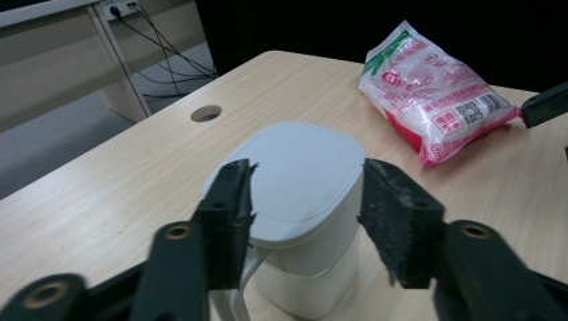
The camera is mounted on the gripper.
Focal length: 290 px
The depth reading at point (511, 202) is 0.257 metres.
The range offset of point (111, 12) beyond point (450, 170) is 1.020 metres.
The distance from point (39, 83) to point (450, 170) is 1.629 metres.
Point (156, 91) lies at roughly 1.910 metres from the camera.
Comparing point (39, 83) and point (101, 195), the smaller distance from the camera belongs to point (101, 195).
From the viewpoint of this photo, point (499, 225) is 0.242 metres away.
